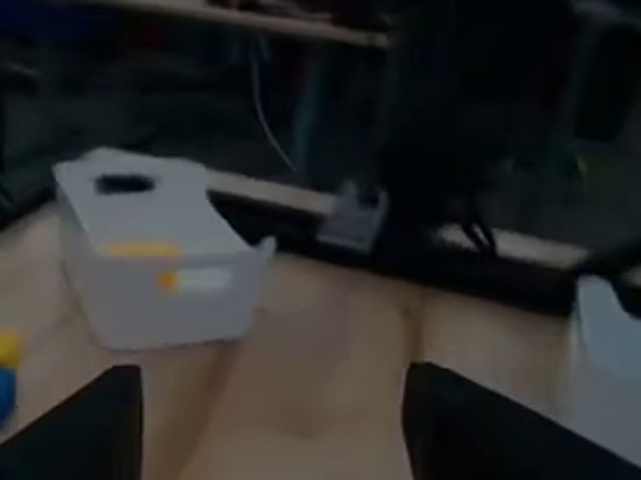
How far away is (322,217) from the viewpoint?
793mm

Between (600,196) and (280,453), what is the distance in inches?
122.64

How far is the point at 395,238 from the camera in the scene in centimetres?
74.5

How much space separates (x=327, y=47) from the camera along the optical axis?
309.9 centimetres

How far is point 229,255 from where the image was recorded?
20.91 inches

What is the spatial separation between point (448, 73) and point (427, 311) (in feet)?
0.884

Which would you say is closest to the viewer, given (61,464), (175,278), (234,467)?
(61,464)

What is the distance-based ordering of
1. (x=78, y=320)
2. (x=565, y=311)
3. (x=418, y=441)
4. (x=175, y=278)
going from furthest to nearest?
(x=565, y=311) → (x=78, y=320) → (x=175, y=278) → (x=418, y=441)

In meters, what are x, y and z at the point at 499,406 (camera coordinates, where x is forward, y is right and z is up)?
(0.093, 0.021, -0.020)

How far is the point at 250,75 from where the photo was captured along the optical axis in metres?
3.492

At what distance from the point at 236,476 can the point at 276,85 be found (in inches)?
121.32

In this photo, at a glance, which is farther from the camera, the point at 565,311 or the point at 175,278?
the point at 565,311

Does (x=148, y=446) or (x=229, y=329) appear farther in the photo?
(x=229, y=329)

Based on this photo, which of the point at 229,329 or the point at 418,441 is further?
the point at 229,329

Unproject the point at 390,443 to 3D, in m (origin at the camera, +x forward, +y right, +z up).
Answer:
(0.497, 0.044, -0.133)

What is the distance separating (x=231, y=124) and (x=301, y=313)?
3168 millimetres

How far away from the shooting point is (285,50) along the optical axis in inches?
131.01

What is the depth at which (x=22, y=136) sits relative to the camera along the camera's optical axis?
3175mm

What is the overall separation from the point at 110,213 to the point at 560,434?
63.2cm

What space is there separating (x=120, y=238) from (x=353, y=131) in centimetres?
271.0

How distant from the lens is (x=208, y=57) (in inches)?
144.19

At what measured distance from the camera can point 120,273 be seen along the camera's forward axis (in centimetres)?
50.1

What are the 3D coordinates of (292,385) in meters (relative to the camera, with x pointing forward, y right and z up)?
(0.535, -0.021, -0.103)
